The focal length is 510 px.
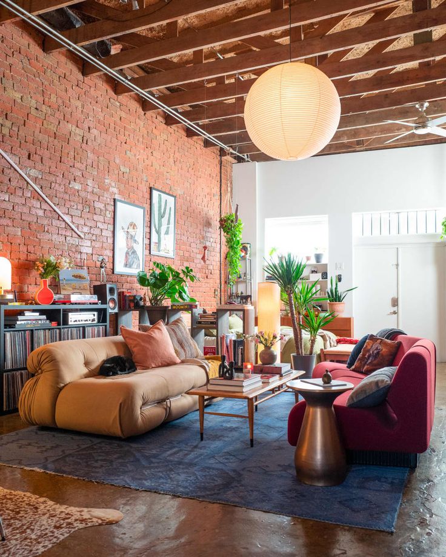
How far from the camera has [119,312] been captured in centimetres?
693

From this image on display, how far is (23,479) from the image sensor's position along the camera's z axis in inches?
120

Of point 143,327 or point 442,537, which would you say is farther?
point 143,327

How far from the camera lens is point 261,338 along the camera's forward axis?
4766 mm

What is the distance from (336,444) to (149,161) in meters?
5.95

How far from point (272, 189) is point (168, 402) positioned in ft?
22.5

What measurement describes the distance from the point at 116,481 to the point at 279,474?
987mm

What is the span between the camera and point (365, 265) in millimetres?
9883

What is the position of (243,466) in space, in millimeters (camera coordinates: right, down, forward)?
(131, 1212, 3299)

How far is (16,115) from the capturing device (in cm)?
545

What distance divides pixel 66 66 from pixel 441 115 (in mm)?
5988

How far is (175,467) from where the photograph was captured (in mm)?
3283

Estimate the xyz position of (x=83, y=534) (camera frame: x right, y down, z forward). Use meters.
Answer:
(-0.64, 1.18, 2.36)

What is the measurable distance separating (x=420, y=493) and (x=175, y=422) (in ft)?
7.28

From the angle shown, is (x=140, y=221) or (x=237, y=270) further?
(x=237, y=270)

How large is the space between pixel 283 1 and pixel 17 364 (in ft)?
15.8

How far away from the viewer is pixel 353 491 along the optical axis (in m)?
2.84

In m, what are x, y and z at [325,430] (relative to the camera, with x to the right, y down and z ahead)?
(0.60, 0.88, 2.97)

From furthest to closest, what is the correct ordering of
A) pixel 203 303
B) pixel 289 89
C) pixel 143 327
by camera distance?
pixel 203 303 > pixel 143 327 > pixel 289 89

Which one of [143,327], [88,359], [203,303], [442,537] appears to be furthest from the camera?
[203,303]

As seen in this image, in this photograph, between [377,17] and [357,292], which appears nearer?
[377,17]

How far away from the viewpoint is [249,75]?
25.7ft

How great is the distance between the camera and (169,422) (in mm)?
4465
